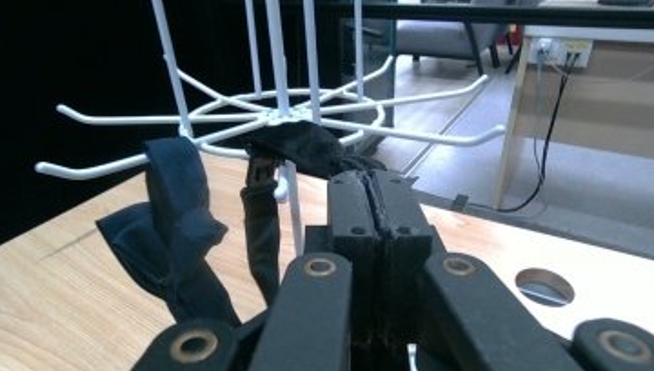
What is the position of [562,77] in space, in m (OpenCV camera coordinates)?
(0.745, -0.342, 1.228)

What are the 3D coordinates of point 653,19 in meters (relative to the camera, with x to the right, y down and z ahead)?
(0.662, -0.337, 0.783)

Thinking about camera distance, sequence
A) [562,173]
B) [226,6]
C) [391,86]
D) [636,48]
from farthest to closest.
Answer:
[391,86] > [562,173] > [226,6] > [636,48]

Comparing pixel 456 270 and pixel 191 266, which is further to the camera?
pixel 191 266

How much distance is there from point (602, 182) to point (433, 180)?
74.4 centimetres

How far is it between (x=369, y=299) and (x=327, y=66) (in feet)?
4.766

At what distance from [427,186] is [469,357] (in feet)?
5.834

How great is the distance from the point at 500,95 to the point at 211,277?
295.1 centimetres

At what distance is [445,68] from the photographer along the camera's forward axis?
11.272 ft

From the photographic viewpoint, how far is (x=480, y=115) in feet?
8.058

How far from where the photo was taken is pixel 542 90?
1.280 m

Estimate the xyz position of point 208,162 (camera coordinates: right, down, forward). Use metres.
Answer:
(-0.184, -0.035, 0.617)

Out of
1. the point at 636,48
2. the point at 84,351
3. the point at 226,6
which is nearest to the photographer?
the point at 84,351

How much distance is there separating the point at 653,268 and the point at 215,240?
42.7cm

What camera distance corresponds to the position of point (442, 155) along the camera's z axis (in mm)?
2023

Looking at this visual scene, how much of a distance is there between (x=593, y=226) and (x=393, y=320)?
5.631 ft

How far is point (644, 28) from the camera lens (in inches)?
31.43

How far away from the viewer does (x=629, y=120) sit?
1212 millimetres

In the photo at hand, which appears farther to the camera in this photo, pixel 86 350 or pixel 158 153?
pixel 86 350

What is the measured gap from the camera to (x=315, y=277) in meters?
0.068

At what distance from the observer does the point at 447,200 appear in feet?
5.463

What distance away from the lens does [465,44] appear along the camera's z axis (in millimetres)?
2900

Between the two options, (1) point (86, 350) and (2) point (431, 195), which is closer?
(1) point (86, 350)
